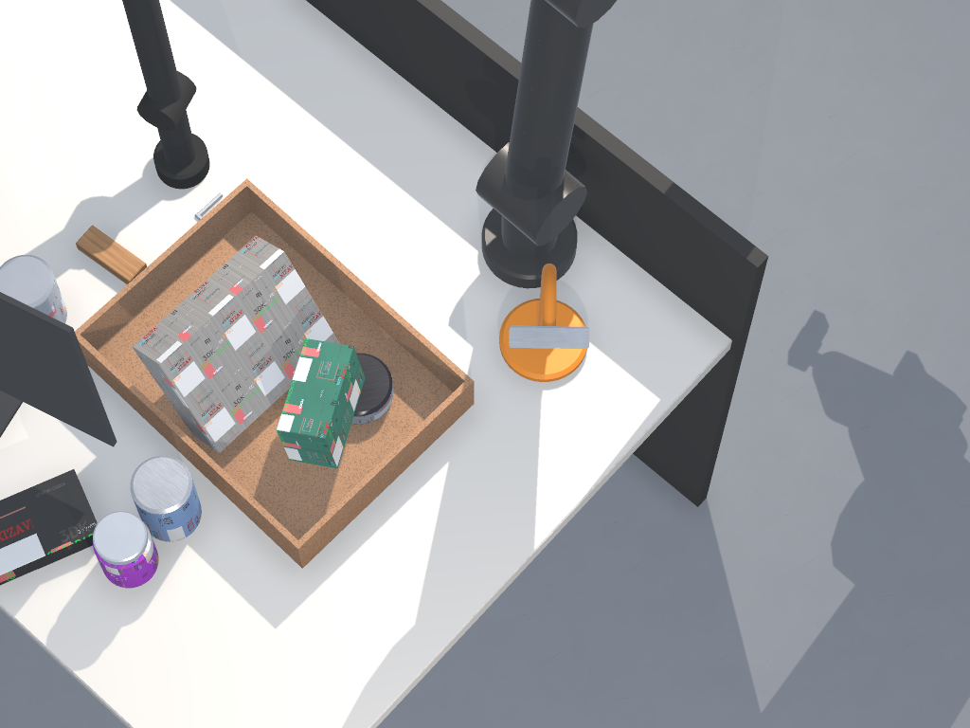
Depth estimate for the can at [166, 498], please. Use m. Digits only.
2.84
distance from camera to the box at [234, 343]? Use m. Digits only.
2.90
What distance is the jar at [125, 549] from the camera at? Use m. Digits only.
2.83
